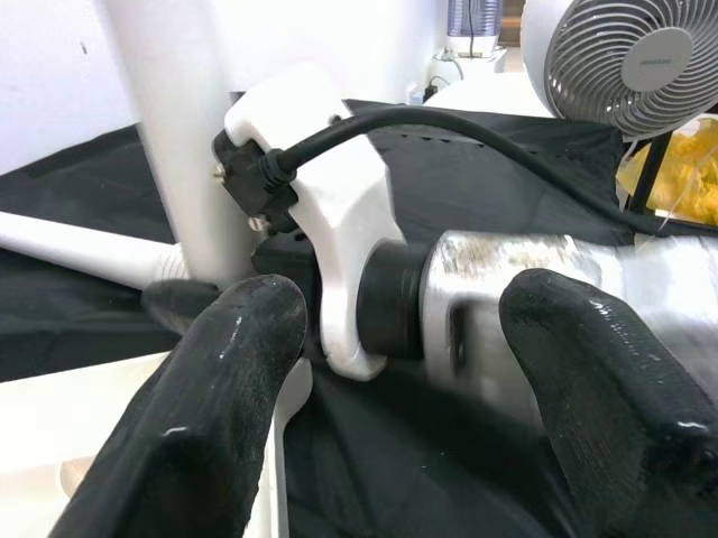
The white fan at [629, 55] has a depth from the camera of 48.9cm.
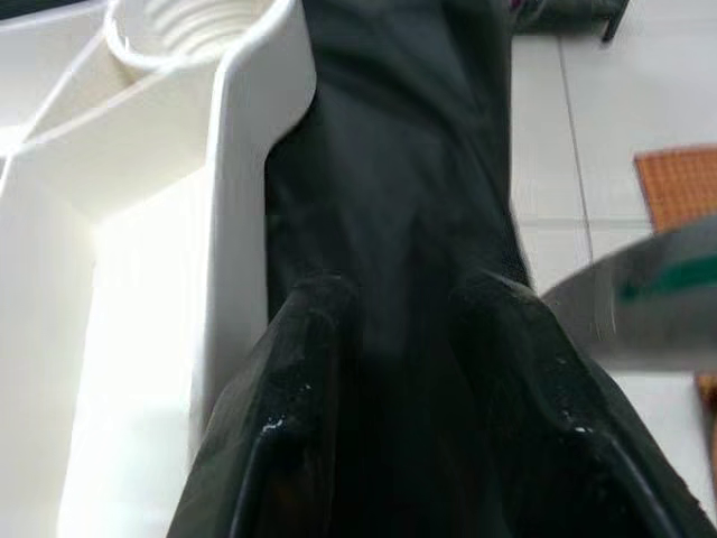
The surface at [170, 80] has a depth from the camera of 13.2cm.
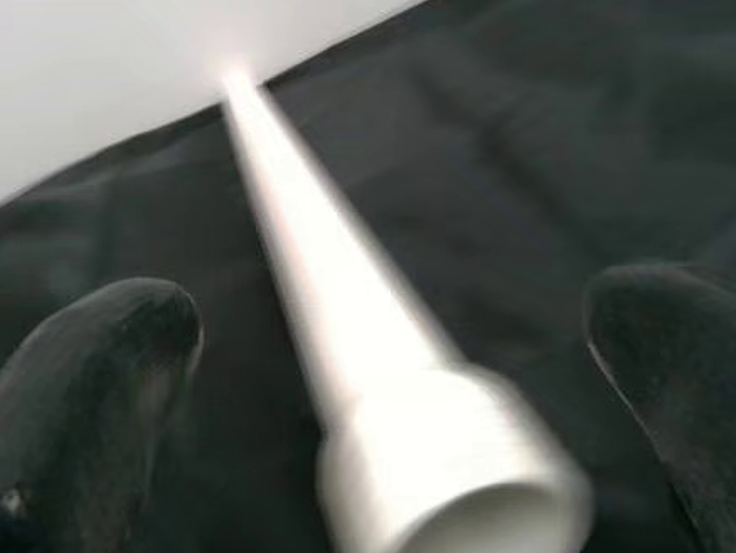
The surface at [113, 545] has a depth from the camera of 6.8cm.
